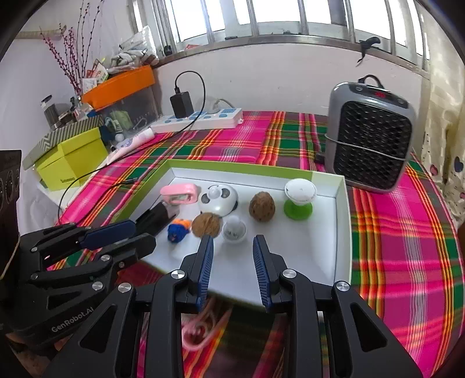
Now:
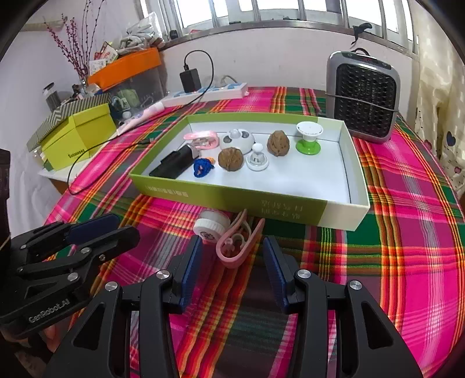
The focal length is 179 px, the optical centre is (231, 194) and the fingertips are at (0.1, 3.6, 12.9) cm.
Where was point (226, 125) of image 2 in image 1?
[208, 174]
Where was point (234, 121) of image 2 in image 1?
[218, 170]
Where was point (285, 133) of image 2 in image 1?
[272, 193]
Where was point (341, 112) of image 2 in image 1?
[341, 161]
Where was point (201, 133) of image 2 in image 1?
[179, 187]
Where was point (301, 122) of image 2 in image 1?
[291, 181]
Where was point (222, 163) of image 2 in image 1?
[196, 233]
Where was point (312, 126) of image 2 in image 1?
[303, 187]
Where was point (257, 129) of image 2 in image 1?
[243, 181]
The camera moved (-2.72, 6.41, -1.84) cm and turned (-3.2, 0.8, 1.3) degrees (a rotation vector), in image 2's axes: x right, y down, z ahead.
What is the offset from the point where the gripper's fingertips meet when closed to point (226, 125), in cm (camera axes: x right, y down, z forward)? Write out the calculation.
Match in image 1: (208, 174)
Lens distortion: too large to triangulate
Depth ≈ 25.6 cm
Right of the camera ≈ -0.8 cm
Down from the camera ≈ -10.5 cm
Offset = (right, down, depth) - fingertips = (-0.8, -10.5, 25.6) - (0.1, 3.6, 12.9) = (-0.9, -14.1, 12.7) cm
Between the fingers? no
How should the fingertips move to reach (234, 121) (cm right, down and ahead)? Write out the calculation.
Match in image 1: (218, 170)
Lens distortion: too large to triangulate
Depth ≈ 24.7 cm
Right of the camera ≈ 0.5 cm
Down from the camera ≈ -10.8 cm
Offset = (right, down, depth) - fingertips = (0.5, -10.8, 24.7) - (0.1, 3.6, 12.9) = (0.4, -14.4, 11.8) cm
Between the fingers? no
